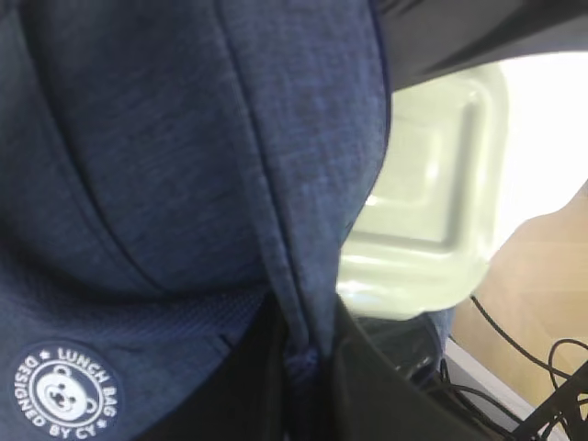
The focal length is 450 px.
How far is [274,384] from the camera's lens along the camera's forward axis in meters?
0.077

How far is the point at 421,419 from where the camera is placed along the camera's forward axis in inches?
2.56

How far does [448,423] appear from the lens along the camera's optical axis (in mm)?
65

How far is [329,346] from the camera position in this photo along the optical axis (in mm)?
88

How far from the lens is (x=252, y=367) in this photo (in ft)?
0.268

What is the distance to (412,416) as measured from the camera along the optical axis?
0.066 metres

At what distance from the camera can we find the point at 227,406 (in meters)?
0.069

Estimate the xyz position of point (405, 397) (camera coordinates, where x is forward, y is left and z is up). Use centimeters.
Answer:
(7.3, -1.8, -3.1)

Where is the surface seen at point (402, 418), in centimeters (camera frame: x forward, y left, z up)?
(6.6, -1.6, -3.1)

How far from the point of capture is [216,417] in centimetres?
6.6

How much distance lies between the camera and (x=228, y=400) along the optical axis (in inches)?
2.81
